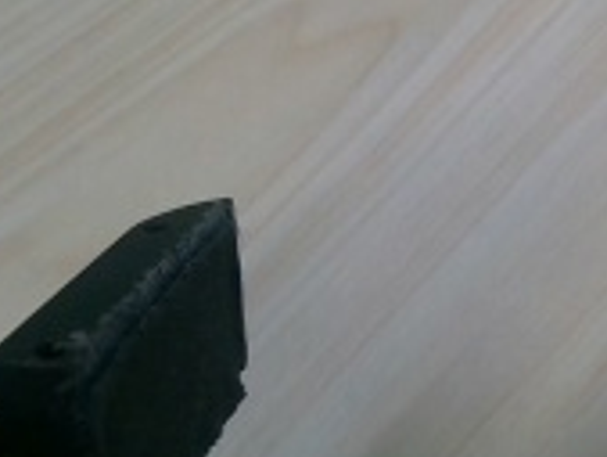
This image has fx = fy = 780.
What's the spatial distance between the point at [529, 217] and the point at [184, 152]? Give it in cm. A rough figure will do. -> 7 cm
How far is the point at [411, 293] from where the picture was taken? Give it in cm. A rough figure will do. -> 15 cm
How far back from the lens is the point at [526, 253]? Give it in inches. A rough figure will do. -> 6 in
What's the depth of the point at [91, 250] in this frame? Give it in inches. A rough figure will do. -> 6 in
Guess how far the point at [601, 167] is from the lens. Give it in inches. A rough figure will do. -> 6 in
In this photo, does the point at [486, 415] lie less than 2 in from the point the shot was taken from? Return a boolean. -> False
